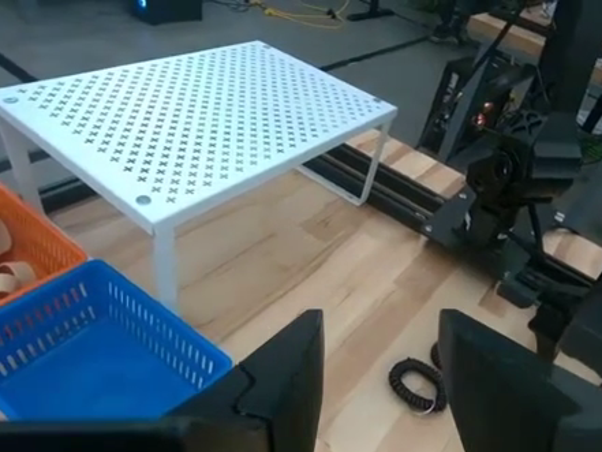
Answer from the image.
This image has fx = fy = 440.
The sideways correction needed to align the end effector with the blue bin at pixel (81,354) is 8.9 inches left.
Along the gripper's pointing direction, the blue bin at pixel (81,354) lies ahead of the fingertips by 8.1 inches.
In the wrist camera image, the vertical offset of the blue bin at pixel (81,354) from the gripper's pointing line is 5.7 inches down.
